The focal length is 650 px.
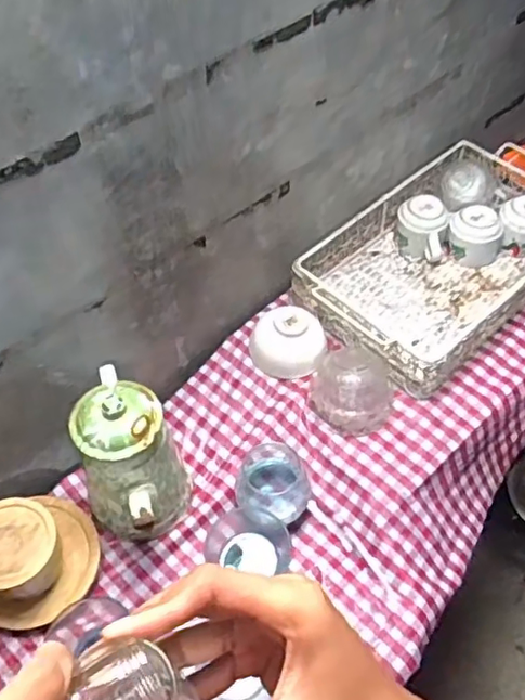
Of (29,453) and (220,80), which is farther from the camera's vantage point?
(29,453)

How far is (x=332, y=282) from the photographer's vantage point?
102.8cm

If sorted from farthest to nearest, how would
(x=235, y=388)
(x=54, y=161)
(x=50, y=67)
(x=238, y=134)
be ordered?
(x=235, y=388) → (x=238, y=134) → (x=54, y=161) → (x=50, y=67)

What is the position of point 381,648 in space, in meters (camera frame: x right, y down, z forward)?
(0.136, 0.340, 0.725)

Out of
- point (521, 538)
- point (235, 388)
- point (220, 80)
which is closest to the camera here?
point (220, 80)

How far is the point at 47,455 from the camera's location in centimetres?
85.1

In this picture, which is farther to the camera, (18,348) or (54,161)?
(18,348)

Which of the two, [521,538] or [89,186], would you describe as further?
[521,538]

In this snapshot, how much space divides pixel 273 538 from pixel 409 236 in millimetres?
541

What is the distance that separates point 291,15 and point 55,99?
0.928ft

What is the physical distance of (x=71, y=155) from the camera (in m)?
0.61

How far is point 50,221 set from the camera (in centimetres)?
63.1

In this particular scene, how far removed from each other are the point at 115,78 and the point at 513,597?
4.504 feet

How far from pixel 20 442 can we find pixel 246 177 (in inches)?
16.89

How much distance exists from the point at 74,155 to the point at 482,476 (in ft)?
2.18

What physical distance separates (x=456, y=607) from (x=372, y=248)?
832 millimetres

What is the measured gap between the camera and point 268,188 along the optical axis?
33.56 inches

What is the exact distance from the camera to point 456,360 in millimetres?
884

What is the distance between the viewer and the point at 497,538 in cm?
140.0

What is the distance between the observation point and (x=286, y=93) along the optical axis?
768mm

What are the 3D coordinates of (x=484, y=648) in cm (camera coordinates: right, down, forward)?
(48.1, 64.6, 137.7)

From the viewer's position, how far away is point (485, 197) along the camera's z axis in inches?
41.52

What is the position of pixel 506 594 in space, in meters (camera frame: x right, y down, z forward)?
(0.553, 0.555, 1.450)
